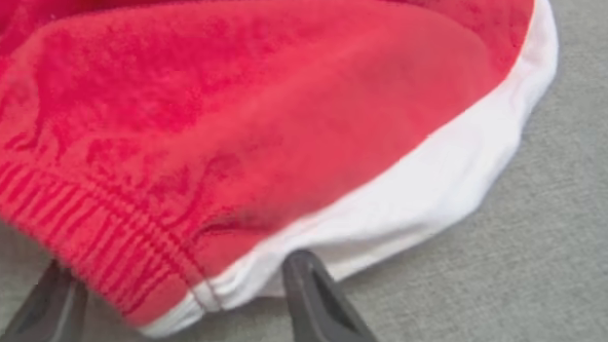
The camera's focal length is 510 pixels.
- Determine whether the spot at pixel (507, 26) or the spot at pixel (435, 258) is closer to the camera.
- the spot at pixel (435, 258)
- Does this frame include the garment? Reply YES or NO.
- YES
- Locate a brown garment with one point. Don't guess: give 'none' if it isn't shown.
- none
